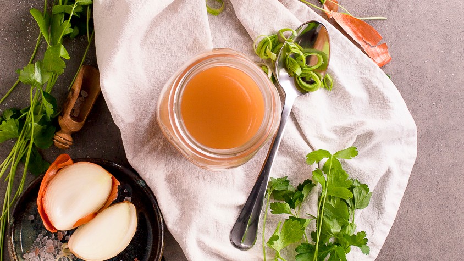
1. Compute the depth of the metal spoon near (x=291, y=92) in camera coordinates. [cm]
52.9 centimeters
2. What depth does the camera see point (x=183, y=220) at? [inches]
20.3 inches
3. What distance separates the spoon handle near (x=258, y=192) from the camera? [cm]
52.2 centimeters
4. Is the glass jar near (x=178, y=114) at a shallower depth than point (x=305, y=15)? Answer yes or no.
yes
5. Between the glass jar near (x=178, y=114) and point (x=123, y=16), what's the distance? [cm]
9.2 centimeters
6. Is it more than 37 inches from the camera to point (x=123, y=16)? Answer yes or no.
no
